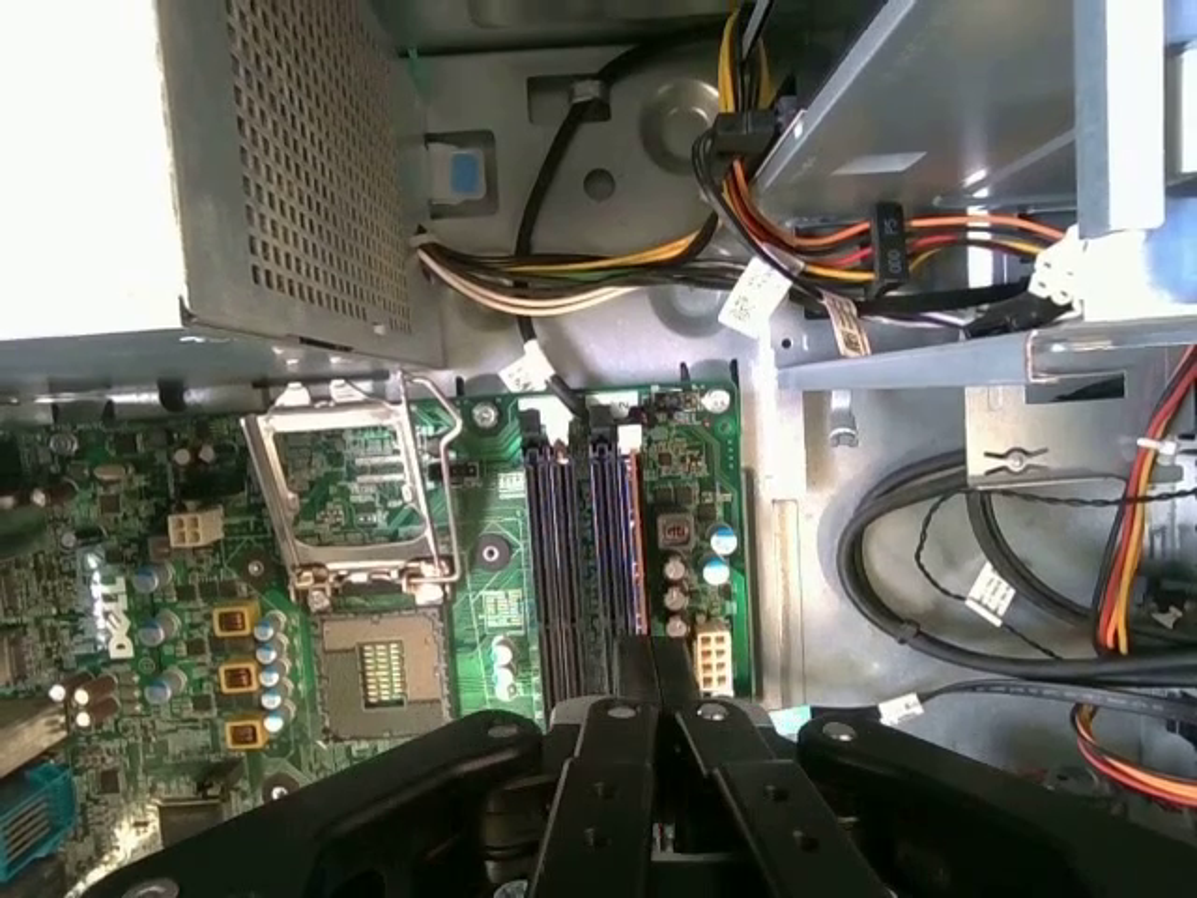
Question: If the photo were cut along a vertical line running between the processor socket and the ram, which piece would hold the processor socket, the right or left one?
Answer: Left.

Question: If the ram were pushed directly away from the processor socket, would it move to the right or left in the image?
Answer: Right.

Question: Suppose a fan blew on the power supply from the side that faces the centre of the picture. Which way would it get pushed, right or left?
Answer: Left.

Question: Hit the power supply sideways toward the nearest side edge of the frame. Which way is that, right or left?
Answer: Left.

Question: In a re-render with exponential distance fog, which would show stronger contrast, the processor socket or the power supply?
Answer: The power supply.

